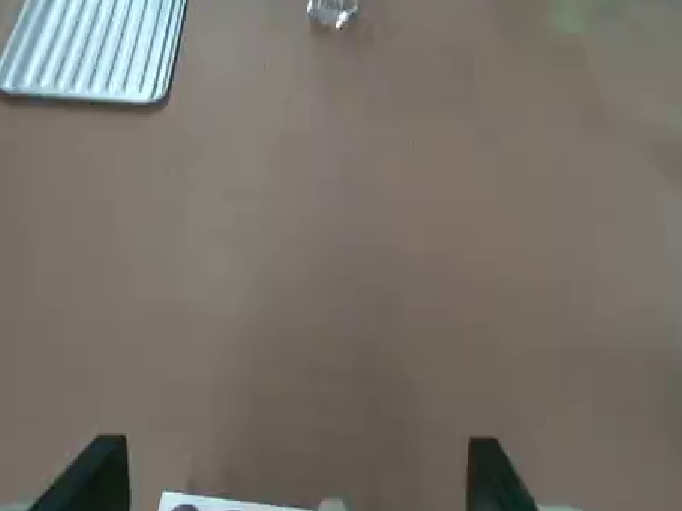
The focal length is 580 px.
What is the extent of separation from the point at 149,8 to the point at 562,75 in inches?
22.87

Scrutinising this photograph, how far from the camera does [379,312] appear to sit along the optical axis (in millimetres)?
589

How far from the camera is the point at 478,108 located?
768 mm

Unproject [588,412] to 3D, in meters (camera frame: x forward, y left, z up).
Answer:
(0.565, -0.240, -0.153)

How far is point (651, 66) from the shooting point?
87.2 cm

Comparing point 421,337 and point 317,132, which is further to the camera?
point 317,132

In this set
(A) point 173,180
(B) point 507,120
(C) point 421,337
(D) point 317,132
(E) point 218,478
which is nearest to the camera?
(E) point 218,478

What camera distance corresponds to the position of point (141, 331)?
54.0 cm

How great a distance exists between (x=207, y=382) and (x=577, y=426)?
352mm

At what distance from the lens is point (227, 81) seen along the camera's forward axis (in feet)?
2.38

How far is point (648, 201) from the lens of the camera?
726 millimetres

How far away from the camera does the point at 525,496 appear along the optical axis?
0.359ft

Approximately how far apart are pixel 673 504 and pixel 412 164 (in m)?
0.44

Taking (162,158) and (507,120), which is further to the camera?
(507,120)

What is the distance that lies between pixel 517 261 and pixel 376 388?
225 mm

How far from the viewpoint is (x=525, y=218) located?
26.84 inches

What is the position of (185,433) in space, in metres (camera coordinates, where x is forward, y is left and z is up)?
(0.499, 0.135, -0.154)

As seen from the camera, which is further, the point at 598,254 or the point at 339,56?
the point at 339,56

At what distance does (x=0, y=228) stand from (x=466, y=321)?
0.48 meters

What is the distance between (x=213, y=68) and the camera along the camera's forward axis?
73.6cm

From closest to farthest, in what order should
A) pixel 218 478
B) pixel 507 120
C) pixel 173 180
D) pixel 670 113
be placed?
pixel 218 478, pixel 173 180, pixel 507 120, pixel 670 113

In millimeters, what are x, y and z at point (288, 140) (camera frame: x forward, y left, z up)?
(691, 62, 137)

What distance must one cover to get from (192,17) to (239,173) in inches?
10.82
